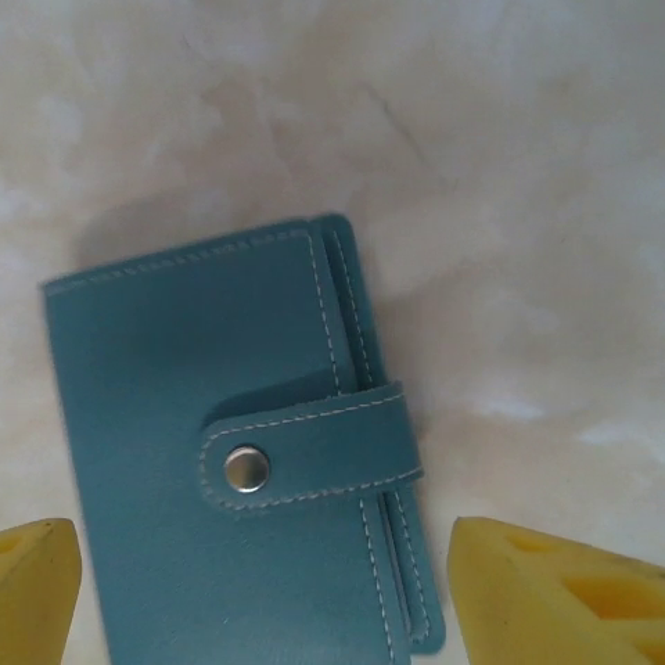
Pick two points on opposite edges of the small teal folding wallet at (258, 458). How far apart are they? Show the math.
Physical size ≈ 7.7 cm
Edge pixels: (80, 493), (410, 429)
Size in the image = √((410 − 80)² + (493 − 429)²) = 336 px
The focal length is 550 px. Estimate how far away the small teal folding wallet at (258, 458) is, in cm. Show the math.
Depth = focal length × physical size ÷ size in the image = 550 × 7.7 ÷ 336 = 12.6 cm
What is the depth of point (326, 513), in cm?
11.8
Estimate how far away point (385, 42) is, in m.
0.134
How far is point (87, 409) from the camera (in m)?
0.129
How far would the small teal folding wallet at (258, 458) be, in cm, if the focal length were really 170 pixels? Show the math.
Depth = focal length × physical size ÷ size in the image = 170 × 7.7 ÷ 336 = 3.9 cm
